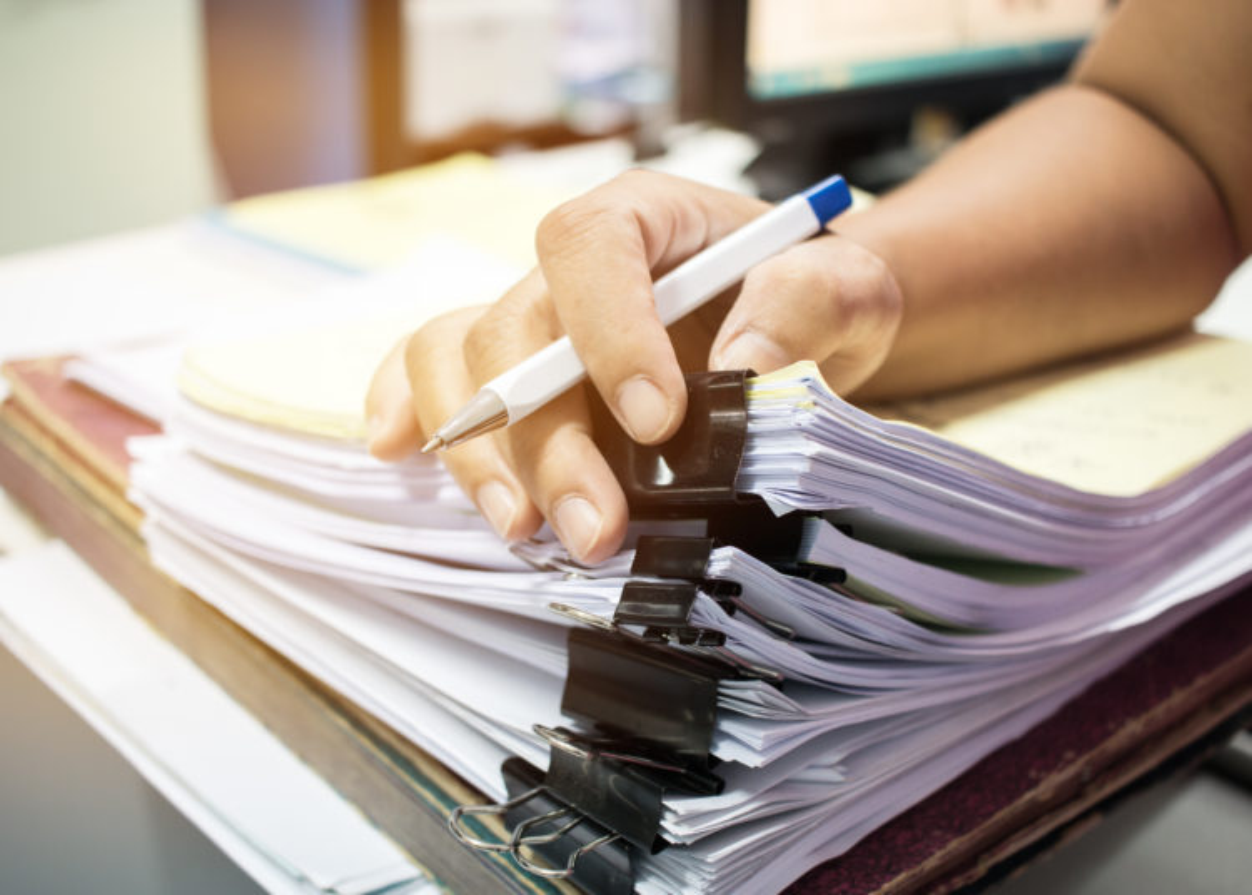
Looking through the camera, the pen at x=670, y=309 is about 46.5 cm away.
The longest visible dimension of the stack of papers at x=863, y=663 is 28.2 cm.
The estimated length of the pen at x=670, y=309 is 12.7 cm.
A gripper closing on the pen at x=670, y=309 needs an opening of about 1.0 cm.
